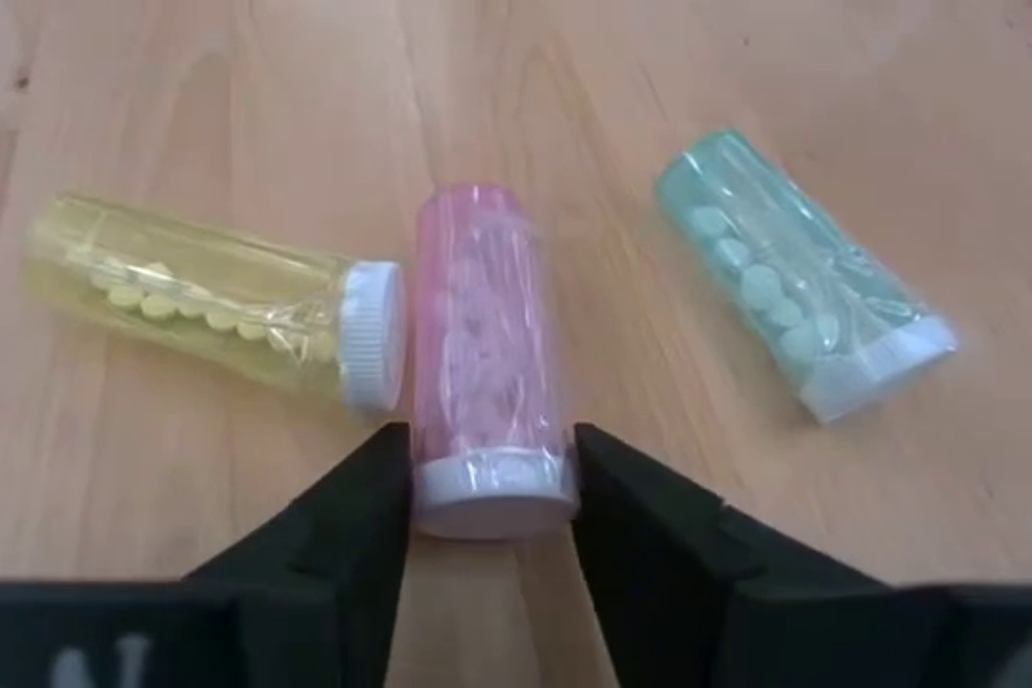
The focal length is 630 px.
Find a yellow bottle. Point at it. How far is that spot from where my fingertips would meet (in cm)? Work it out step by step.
Where the fingertips would meet: pixel (501, 447), depth ~ 10.9 cm
Yellow bottle: pixel (285, 312), depth ~ 10.7 cm
Ahead = object depth - fingertip depth = 10.7 - 10.9 = -0.2 cm
Right of the fingertips ~ -3.7 cm
Down from the fingertips ~ -2.3 cm
Distance = sqrt(ahead**2 + right**2 + down**2) = sqrt((-0.2)**2 + (-3.7)**2 + (-2.3)**2) = 4.4 cm
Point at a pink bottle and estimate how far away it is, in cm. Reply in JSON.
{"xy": [490, 432], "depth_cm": 9.3}
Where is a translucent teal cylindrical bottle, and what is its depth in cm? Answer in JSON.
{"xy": [851, 333], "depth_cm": 11.3}
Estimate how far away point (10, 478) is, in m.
0.104
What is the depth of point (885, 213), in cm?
15.7
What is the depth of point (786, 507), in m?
0.115
